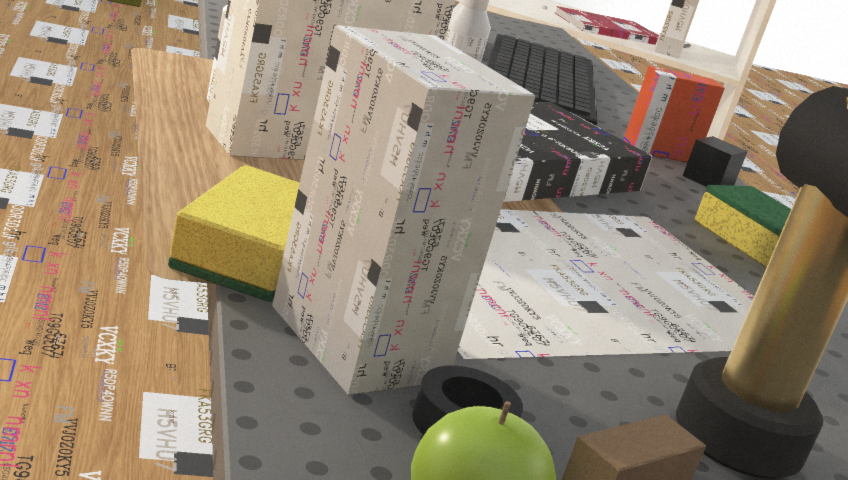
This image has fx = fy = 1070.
**Question:** Distance from camera to the sponge at (743, 219): does it exceed 58 inches? (Y/N)
**Answer:** N.

**Question:** what is distance of the surface at (26, 217) to the camera
Reply in plain English.
**Answer:** The camera sees the surface at (26, 217) at a depth of 82.3 inches.

**Question:** What's the as-the-crow-flies distance from the sponge at (743, 219) to the keyboard at (547, 74)? Reply in plain English.
**Answer:** The vector from the sponge at (743, 219) to the keyboard at (547, 74) has a length of 16.1 inches.

**Question:** Figure out whether the keyboard at (547, 74) or the box at (397, 205) is nearer the camera. Reply in plain English.
**Answer:** Checking the box at (397, 205) against the keyboard at (547, 74), the one with less depth is the box.

**Question:** The surface at (485, 181) or the surface at (155, 202), farther from camera? Reply in plain English.
**Answer:** Of the surface at (485, 181) and the surface at (155, 202), the more distant from the viewpoint is the surface at (155, 202).

**Question:** Is the surface at (59, 436) in front of the surface at (496, 1), as seen from the camera? (Y/N)
**Answer:** Y.

